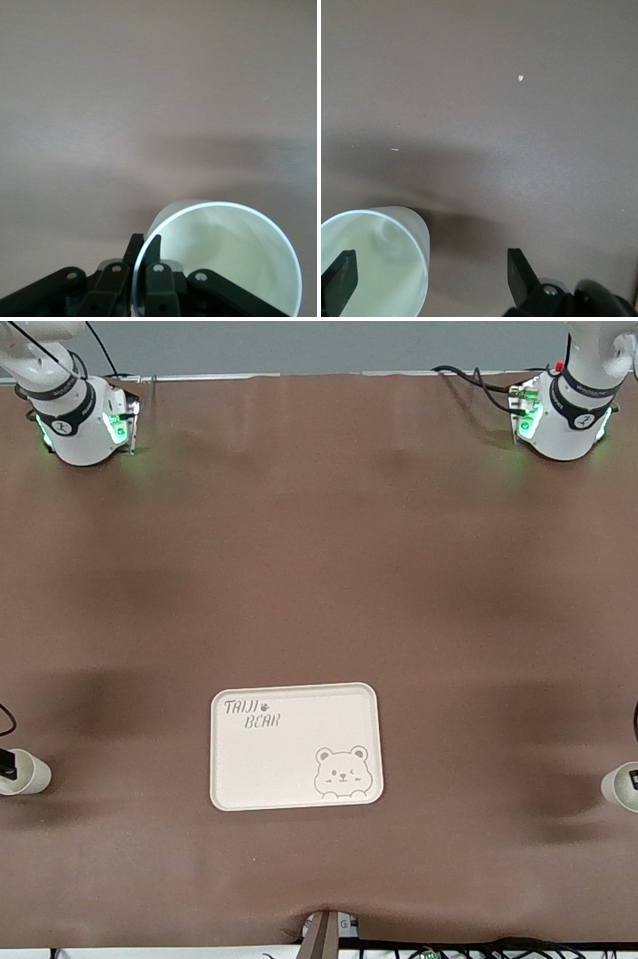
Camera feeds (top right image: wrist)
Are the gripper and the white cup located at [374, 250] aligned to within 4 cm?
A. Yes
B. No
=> B. No
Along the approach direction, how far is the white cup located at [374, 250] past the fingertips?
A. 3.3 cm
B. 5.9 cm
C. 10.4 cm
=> B. 5.9 cm
